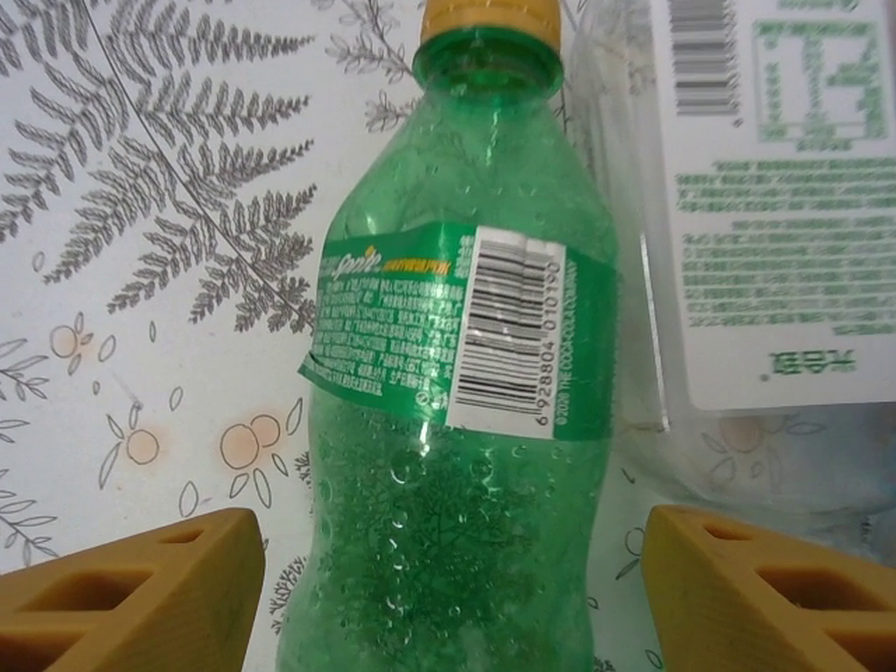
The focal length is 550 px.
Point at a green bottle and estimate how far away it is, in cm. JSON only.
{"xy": [462, 420], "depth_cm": 8.3}
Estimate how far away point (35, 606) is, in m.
0.064
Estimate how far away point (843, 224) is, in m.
0.113
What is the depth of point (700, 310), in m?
0.109
